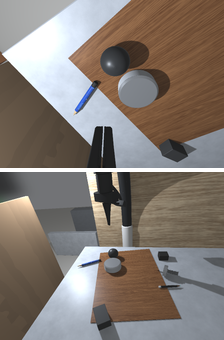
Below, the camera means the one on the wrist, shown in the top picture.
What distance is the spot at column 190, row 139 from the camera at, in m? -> 0.397m
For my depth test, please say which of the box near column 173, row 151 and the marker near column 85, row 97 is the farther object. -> The box
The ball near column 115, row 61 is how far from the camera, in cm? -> 21.1cm
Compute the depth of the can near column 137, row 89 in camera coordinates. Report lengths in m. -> 0.262m
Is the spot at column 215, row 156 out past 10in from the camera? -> Yes
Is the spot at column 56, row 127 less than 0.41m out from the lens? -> No
